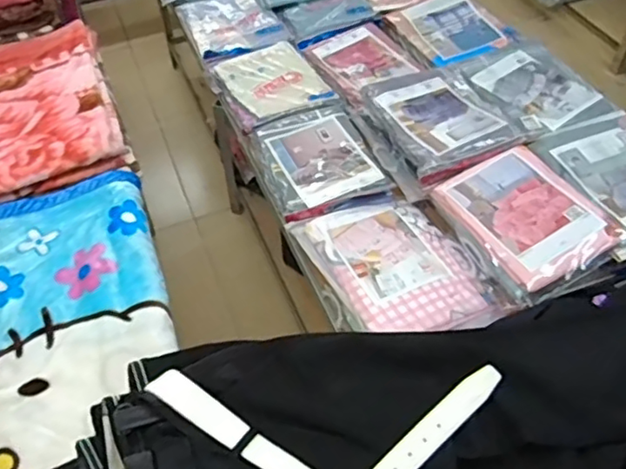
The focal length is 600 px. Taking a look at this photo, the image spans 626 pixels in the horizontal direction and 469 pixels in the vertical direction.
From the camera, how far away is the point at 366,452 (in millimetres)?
670

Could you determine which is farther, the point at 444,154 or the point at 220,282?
the point at 220,282

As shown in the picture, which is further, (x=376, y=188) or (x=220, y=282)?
(x=220, y=282)

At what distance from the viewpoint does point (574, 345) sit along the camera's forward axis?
2.625 ft

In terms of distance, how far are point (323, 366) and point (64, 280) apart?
797mm

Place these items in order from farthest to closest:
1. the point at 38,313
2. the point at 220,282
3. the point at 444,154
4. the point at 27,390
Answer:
the point at 220,282 > the point at 444,154 > the point at 38,313 > the point at 27,390

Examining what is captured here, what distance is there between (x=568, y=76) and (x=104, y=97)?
121.8 cm

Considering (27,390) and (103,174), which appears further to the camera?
(103,174)

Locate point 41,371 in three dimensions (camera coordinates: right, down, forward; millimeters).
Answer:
(-534, 269, 1146)

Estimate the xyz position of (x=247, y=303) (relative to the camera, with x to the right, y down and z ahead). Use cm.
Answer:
(-20.7, 21.8, 187.8)

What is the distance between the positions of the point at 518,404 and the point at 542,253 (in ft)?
1.912

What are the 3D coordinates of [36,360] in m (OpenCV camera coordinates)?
(-0.549, 0.252, 1.160)

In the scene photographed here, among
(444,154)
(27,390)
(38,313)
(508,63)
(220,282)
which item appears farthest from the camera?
(220,282)

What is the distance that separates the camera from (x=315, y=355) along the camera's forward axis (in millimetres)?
727

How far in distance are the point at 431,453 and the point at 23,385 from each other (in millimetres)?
803

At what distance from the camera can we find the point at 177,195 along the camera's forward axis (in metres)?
2.142

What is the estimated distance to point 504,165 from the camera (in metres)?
1.395

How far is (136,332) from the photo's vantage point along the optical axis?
46.20 inches

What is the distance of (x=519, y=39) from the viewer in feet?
5.711

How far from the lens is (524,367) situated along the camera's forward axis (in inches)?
29.68

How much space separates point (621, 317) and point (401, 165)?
2.445 ft

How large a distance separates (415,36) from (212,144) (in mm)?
811

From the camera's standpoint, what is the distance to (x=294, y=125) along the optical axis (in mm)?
1571
